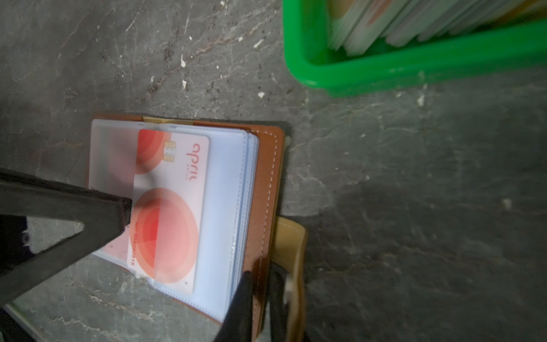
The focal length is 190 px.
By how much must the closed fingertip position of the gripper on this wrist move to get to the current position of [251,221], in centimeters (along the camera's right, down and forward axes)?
(-0.4, -2.7, 0.2)

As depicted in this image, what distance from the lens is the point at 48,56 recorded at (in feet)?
0.63

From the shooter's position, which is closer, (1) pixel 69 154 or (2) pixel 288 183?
(2) pixel 288 183

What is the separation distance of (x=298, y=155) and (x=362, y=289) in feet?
0.20

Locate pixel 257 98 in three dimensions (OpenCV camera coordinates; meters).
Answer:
(-0.002, -0.037, 0.103)

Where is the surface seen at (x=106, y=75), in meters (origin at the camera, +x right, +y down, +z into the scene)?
(-0.125, -0.073, 0.154)

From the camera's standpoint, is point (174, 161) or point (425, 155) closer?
point (425, 155)

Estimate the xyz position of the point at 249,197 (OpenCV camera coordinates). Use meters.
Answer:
(-0.006, 0.012, 0.095)

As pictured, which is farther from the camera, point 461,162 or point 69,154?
point 69,154

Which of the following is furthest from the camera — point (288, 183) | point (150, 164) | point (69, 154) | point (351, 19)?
point (69, 154)

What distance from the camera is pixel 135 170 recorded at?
0.12 m

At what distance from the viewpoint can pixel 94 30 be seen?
0.527 feet

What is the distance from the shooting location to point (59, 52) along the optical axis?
18.4cm

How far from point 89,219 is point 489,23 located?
174 mm

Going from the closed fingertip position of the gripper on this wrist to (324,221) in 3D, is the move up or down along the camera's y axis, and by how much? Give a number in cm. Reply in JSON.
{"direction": "up", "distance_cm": 2.9}

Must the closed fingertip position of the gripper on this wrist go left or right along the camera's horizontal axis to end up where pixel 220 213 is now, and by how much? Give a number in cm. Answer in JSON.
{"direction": "left", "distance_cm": 2.0}

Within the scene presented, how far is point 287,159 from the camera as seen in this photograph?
96mm

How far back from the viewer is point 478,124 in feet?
0.23

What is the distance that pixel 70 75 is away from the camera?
0.576 ft

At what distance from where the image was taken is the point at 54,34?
0.613 feet

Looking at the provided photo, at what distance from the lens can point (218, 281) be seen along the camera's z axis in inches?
4.00

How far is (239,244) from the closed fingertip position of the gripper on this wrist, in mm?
19

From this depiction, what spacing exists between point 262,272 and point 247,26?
0.12 meters

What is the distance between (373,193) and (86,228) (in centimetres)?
13.2

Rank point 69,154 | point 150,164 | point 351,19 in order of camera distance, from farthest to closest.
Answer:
point 69,154 → point 150,164 → point 351,19

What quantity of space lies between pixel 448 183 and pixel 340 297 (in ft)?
0.20
